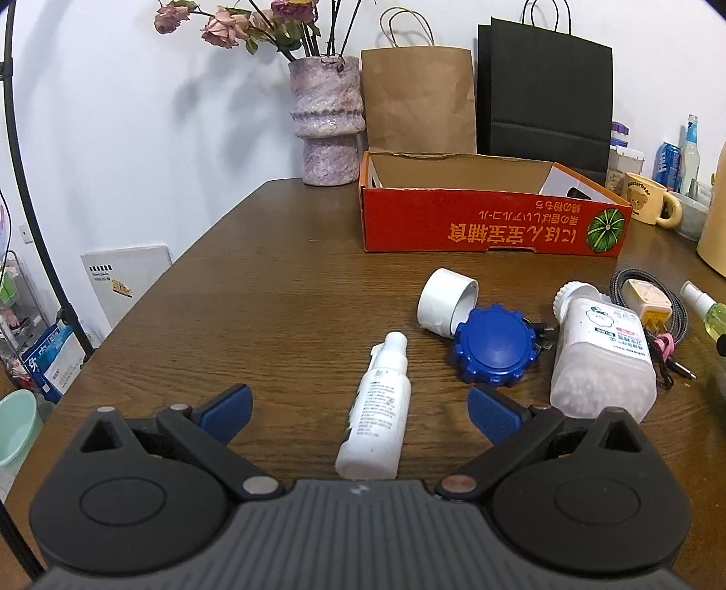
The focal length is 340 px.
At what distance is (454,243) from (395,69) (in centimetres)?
39.9

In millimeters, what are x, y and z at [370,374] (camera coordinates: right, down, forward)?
(5, 38, 178)

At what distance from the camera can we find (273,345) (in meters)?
0.24

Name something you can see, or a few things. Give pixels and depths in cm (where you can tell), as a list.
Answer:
- white spray bottle (377, 417): 15.3 cm
- wooden table (272, 295): 29.7 cm
- white wall (135, 113): 61.1 cm
- flowers (236, 22)

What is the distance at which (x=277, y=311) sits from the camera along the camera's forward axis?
0.909 ft

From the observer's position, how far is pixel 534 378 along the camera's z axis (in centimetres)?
19.9

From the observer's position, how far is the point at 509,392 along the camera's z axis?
0.19 metres

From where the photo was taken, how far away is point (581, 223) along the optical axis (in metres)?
0.32

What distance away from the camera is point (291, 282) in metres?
0.31

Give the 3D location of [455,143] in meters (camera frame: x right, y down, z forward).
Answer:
(0.172, -0.290, 0.552)

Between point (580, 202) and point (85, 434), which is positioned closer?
point (85, 434)

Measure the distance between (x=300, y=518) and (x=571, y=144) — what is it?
0.67m

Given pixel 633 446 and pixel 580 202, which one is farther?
pixel 580 202

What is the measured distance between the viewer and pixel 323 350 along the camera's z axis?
9.24 inches

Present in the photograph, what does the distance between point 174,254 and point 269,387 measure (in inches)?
31.68

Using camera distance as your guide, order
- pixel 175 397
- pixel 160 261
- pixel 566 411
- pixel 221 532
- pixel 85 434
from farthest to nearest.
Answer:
pixel 160 261, pixel 175 397, pixel 566 411, pixel 85 434, pixel 221 532

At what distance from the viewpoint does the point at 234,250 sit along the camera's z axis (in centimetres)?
38.4

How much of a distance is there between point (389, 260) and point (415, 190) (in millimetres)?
76
